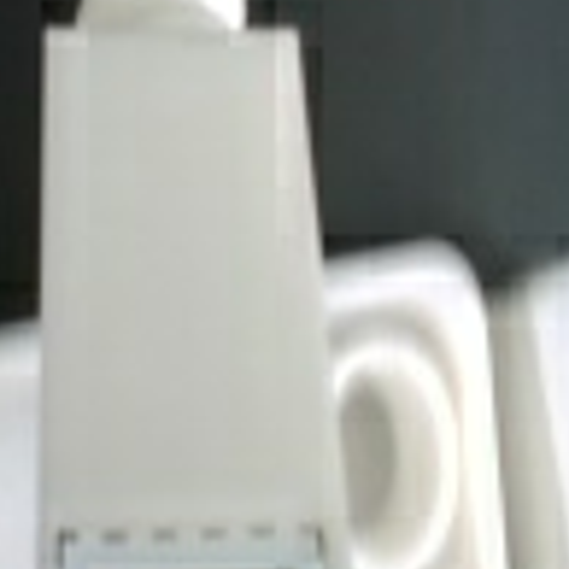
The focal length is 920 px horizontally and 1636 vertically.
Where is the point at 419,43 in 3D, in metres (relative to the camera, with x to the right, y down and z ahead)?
(0.034, -0.035, 0.251)

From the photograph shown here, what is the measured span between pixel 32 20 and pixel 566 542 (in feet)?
0.474

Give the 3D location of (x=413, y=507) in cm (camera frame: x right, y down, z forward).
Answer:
(3.0, 3.0, 22.6)

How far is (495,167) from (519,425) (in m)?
0.041

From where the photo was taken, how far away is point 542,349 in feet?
0.761

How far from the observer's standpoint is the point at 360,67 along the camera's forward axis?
0.247 m

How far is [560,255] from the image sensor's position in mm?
256

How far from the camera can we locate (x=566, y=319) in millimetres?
233

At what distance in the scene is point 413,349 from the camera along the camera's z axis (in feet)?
0.723

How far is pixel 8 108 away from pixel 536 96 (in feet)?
0.452

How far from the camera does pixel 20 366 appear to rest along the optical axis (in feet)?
0.699

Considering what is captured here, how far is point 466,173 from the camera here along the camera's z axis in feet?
0.827

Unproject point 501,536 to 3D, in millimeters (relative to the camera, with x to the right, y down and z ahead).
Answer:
(49, 32, 220)

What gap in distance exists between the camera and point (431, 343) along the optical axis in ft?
0.732

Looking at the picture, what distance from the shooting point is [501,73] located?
257mm
